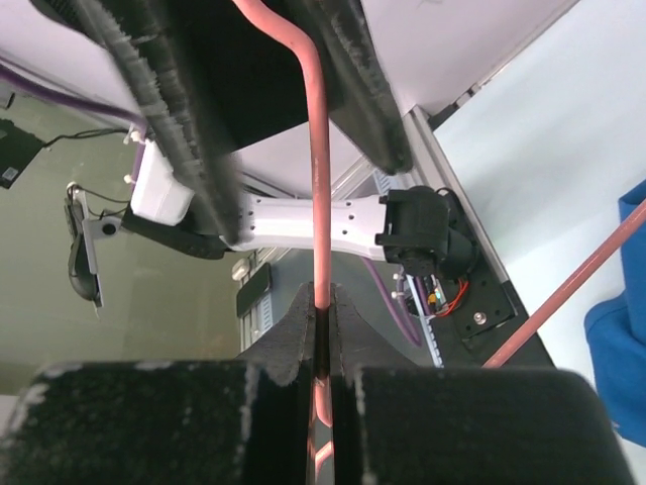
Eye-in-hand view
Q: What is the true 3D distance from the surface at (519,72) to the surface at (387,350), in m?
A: I'd say 0.598 metres.
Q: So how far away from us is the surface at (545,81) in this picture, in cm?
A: Somewhere near 51.5 centimetres.
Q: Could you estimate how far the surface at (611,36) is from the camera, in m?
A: Its depth is about 0.466 metres.
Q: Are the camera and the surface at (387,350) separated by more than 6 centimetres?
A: yes
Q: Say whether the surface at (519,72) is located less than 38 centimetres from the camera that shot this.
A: no
